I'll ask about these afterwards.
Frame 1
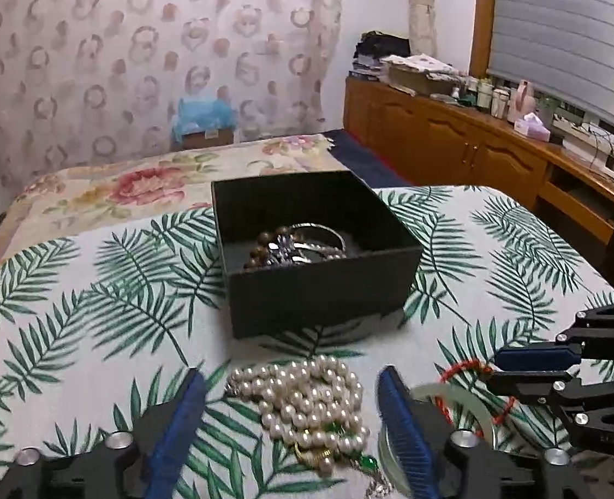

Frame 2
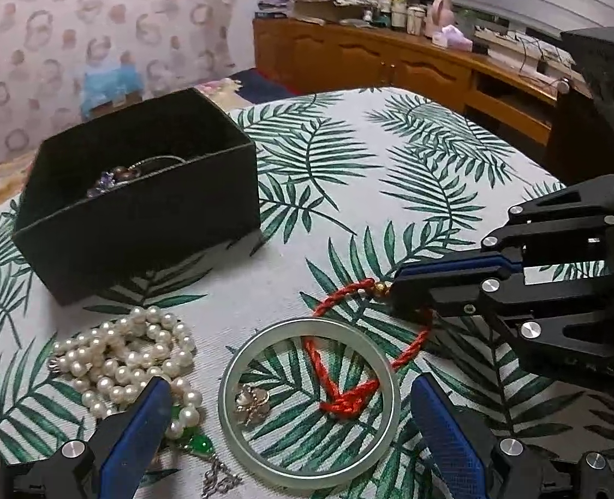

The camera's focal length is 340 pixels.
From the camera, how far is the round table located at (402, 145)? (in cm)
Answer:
~28 cm
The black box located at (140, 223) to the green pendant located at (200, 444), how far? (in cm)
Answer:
~10 cm
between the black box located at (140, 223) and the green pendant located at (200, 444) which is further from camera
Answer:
The black box
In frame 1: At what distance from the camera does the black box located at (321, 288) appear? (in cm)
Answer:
~20 cm
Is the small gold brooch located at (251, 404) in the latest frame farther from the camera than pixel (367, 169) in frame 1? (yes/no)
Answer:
No
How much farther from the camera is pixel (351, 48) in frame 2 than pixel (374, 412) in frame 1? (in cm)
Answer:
122 cm
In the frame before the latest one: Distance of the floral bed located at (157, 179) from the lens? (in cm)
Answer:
~108 cm
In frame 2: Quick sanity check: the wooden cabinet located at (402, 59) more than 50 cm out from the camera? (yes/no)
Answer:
Yes
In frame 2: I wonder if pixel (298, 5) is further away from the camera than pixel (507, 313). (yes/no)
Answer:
Yes
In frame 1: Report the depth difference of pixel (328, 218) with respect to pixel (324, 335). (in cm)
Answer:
~10 cm
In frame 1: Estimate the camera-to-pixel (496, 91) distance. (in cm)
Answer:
~141 cm
